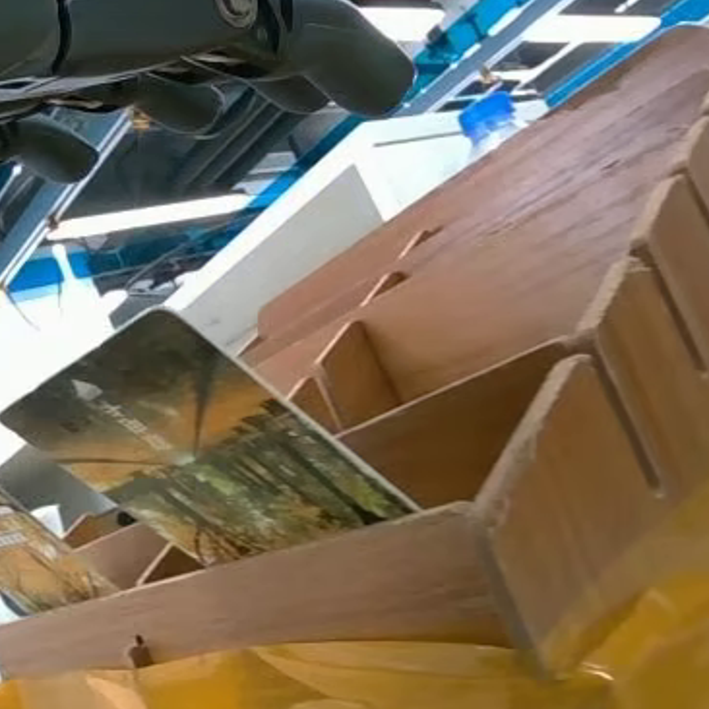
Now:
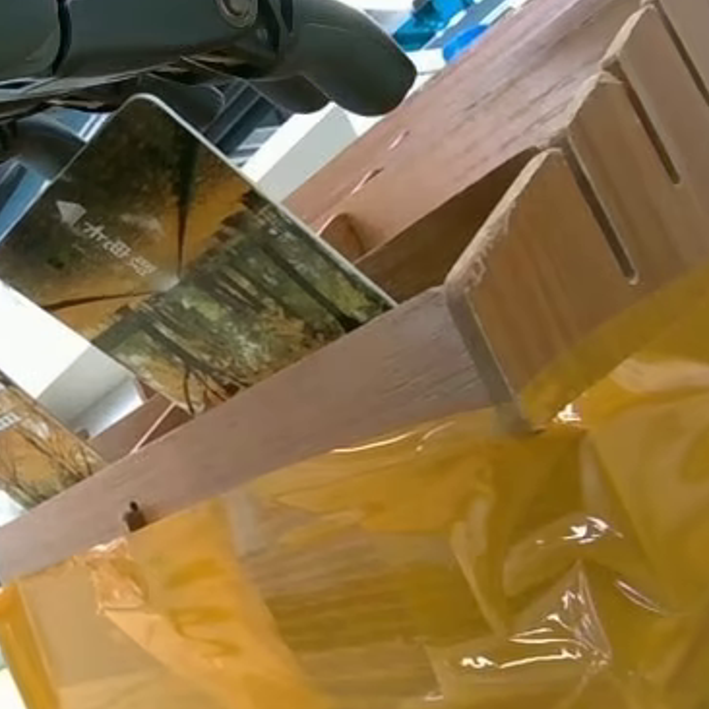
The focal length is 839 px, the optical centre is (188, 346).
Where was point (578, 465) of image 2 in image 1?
out of view
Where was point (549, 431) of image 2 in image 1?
[571, 681]
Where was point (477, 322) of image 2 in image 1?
[501, 567]
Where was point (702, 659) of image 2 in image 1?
out of view
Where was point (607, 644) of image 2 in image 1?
out of view
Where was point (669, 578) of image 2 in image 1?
out of view
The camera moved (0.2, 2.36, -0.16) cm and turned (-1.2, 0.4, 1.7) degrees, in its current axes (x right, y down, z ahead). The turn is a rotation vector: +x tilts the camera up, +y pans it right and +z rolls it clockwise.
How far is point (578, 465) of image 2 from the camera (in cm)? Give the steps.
Match in image 1: out of view, so can't triangulate
Estimated depth ~ 9.3 cm
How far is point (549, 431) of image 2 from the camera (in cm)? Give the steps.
Match in image 1: (571, 681)
Lens distortion: small
Corrected for the turn = (571, 681) rotated by (1.2, -0.4, -1.7) degrees = (570, 649)
Disparity in y = 649 - 431 = 218 px
Pixels from centre = 649 - 346 = 303 px
Depth = (focal length * move down - pixels from centre * move ahead) / disparity = (839 * 2.36 - 303 * (-0.16)) / 218 = (1980.04 - (-48.48)) / 218 = 2028.52 / 218 = 9.3 cm
